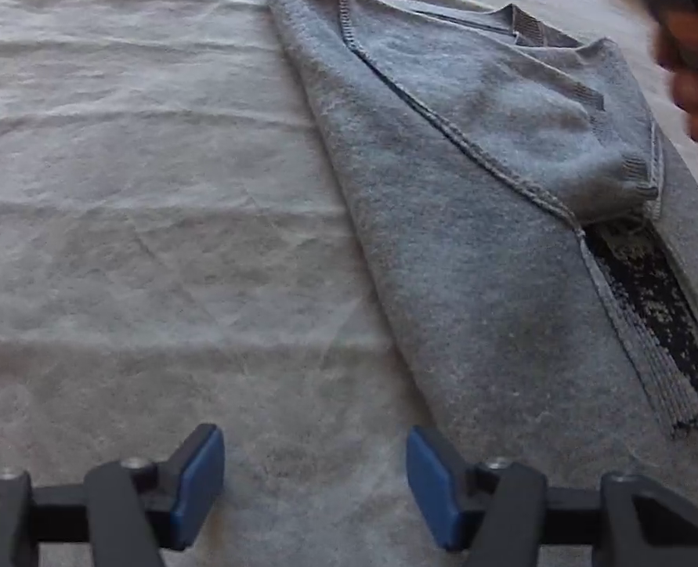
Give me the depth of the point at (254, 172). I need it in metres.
approx. 0.241 m
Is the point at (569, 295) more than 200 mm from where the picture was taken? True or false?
true
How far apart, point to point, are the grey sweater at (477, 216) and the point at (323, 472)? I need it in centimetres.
approx. 13.0 cm
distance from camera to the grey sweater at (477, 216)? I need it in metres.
approx. 0.248 m
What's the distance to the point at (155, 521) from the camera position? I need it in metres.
approx. 0.092 m
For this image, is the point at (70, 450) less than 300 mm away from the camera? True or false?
true
